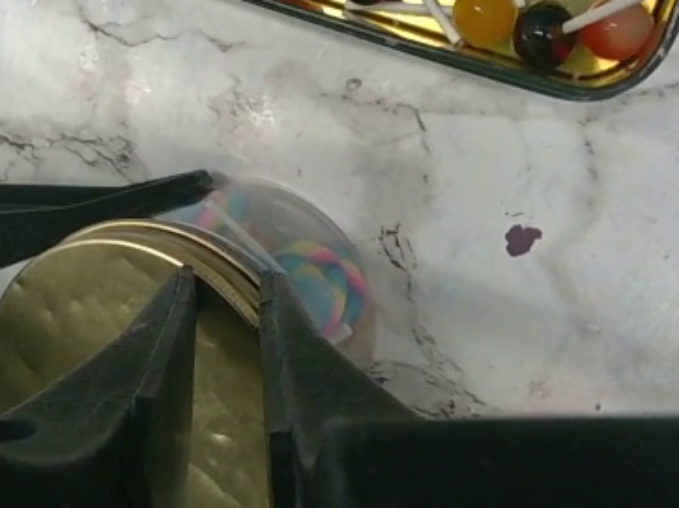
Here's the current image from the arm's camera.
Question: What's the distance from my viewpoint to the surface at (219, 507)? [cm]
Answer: Maybe 16 centimetres.

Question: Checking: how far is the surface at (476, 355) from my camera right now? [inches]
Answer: Estimated at 8 inches.

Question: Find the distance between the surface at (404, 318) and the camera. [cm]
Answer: That's 21 centimetres.

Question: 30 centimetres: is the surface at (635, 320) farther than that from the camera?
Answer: no

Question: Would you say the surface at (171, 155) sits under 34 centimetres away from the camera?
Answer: yes

